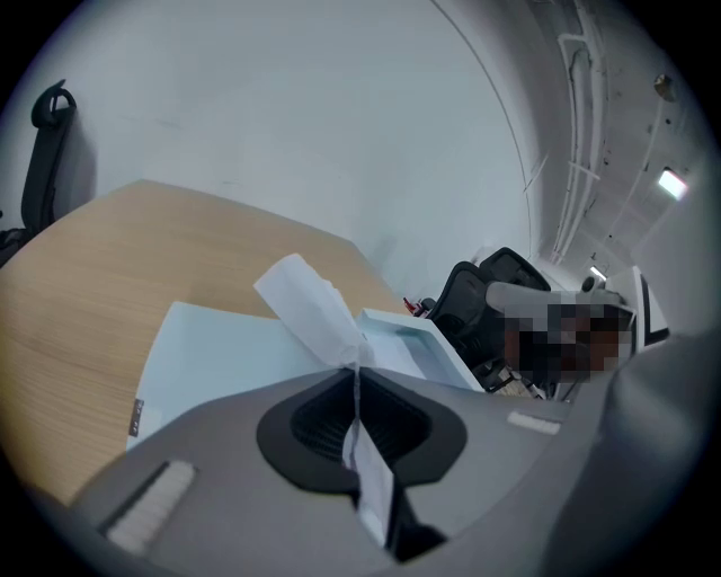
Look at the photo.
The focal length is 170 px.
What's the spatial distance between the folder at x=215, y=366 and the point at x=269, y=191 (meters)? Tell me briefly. Somewhere around 0.667 meters.
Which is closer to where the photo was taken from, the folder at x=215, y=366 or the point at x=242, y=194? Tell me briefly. The nearer one is the folder at x=215, y=366.
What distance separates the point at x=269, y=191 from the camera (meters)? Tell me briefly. Maybe 0.585 meters.
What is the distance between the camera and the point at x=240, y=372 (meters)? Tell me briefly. 0.170 meters.
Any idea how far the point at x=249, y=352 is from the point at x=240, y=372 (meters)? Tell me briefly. Approximately 0.032 meters.
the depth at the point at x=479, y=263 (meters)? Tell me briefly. Maybe 1.515 meters.
